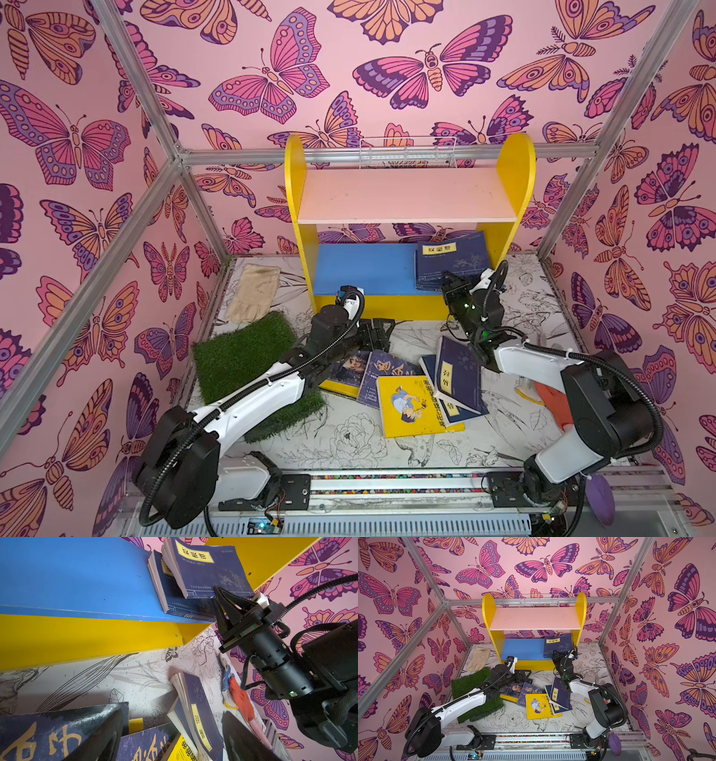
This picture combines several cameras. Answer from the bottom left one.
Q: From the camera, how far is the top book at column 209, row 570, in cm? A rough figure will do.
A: 25 cm
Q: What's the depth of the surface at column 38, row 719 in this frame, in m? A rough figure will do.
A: 0.15 m
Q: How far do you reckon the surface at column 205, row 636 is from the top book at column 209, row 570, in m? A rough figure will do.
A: 0.38 m
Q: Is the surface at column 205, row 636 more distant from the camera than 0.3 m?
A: yes
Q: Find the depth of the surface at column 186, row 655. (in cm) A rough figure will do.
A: 46 cm
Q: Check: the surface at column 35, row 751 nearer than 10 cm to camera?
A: no
